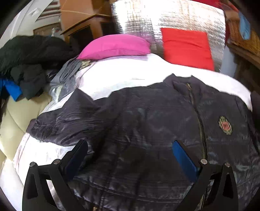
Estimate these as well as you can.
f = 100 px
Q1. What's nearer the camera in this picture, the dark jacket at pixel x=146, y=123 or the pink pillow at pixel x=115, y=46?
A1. the dark jacket

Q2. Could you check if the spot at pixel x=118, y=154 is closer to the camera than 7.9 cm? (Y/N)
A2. N

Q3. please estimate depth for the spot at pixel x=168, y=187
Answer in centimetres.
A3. about 11.0 cm

